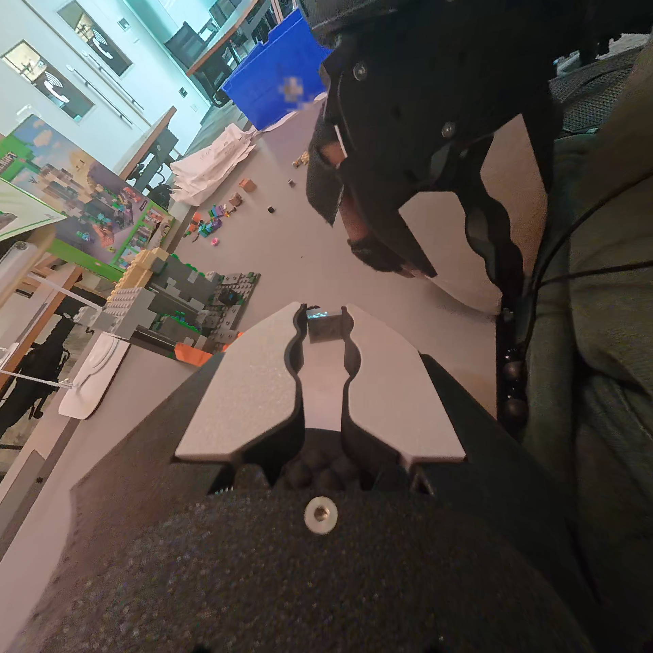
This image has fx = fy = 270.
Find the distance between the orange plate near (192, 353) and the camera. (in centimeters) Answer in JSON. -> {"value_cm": 29.1}
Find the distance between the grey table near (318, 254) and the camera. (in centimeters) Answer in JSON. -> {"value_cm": 29.6}
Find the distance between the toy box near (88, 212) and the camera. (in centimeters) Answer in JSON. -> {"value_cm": 53.7}
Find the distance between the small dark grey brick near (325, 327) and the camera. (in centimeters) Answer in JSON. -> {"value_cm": 12.7}
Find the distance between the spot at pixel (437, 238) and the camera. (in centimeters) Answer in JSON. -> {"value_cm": 13.7}
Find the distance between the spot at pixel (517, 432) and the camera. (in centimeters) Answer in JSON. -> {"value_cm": 14.2}
